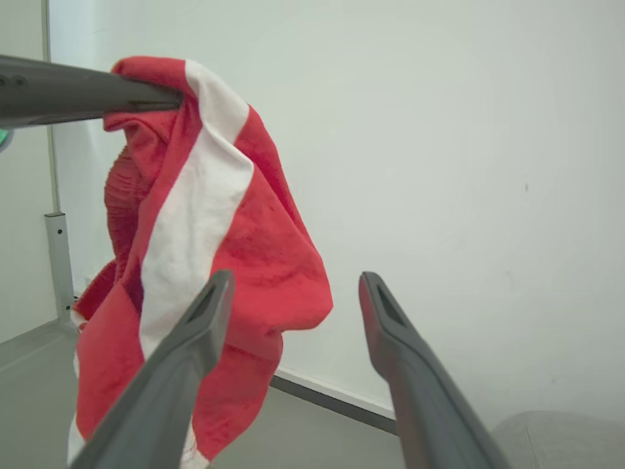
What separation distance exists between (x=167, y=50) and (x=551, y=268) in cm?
92.9

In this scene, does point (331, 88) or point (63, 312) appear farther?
point (63, 312)

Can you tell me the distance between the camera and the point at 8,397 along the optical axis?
0.689 metres

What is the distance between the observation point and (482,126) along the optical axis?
56.6 centimetres

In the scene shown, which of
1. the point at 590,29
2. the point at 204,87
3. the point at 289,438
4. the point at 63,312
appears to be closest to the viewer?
the point at 204,87

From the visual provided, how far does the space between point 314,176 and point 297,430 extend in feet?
1.923

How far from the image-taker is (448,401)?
6.0 cm

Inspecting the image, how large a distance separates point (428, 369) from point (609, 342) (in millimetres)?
710

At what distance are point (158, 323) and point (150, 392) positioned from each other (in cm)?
9.5

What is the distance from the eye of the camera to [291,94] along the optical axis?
0.682 metres

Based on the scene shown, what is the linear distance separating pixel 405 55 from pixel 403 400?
0.650 metres

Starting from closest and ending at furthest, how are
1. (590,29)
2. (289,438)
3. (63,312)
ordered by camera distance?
1. (590,29)
2. (289,438)
3. (63,312)

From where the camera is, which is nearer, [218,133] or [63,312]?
[218,133]

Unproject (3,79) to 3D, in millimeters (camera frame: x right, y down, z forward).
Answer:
(-112, -56, 109)

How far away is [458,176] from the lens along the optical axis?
1.947ft

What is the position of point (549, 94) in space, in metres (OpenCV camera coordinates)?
(0.380, -0.224, 0.523)

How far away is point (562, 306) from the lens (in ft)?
1.848

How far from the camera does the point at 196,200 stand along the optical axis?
15.2 cm

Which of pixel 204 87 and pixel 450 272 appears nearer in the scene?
pixel 204 87

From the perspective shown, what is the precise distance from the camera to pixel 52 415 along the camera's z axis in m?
0.663

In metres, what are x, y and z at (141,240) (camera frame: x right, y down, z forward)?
(-0.084, 0.003, 0.152)

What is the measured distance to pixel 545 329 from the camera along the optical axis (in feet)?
1.901

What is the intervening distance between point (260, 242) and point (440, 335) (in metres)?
0.606
